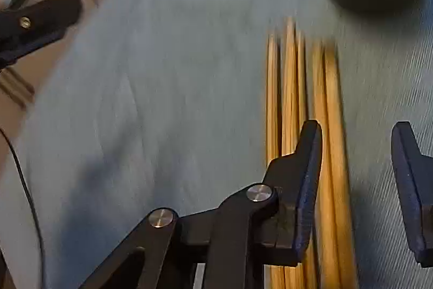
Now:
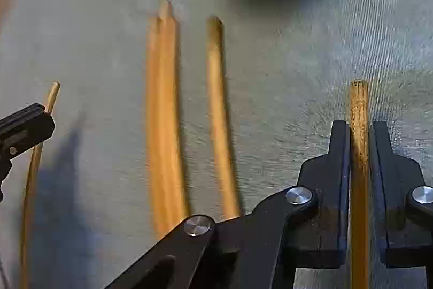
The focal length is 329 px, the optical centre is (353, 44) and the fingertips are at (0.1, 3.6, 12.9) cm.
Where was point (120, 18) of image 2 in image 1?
[228, 32]
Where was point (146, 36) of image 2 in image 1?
[260, 50]
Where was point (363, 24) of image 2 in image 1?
out of view
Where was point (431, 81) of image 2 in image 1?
out of view
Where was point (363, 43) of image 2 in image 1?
out of view
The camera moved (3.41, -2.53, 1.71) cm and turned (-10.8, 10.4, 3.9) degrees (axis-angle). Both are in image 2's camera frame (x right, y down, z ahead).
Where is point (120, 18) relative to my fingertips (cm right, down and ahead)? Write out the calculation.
In image 1: (228, 32)
Lens distortion: too large to triangulate
Depth ≈ 20.4 cm
Right of the camera ≈ -17.8 cm
Down from the camera ≈ -2.0 cm
Offset = (right, down, depth) − fingertips = (-17.8, -2.0, 20.4) − (0.1, 3.6, 12.9) = (-17.9, -5.6, 7.5) cm
Would closing now pinch that exact spot? no
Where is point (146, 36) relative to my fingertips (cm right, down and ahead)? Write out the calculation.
In image 1: (260, 50)
Lens distortion: too large to triangulate
Depth ≈ 19.2 cm
Right of the camera ≈ -14.2 cm
Down from the camera ≈ -0.5 cm
Offset = (right, down, depth) − fingertips = (-14.2, -0.5, 19.2) − (0.1, 3.6, 12.9) = (-14.3, -4.1, 6.3) cm
Would closing now pinch that exact spot? no
